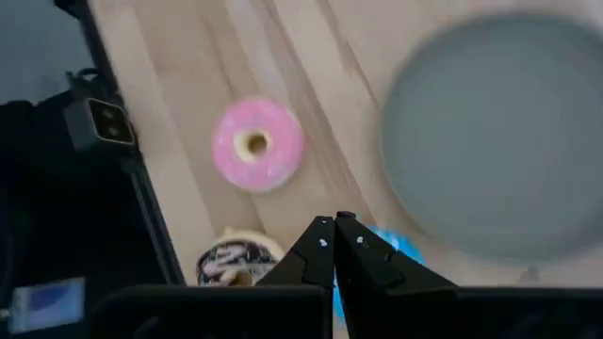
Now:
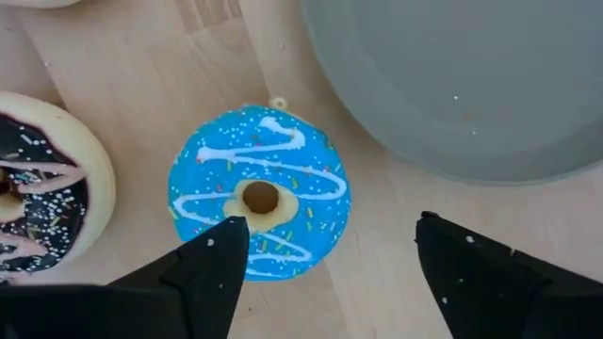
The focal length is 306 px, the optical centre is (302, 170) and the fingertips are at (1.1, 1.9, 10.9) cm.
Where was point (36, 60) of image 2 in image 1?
[253, 214]
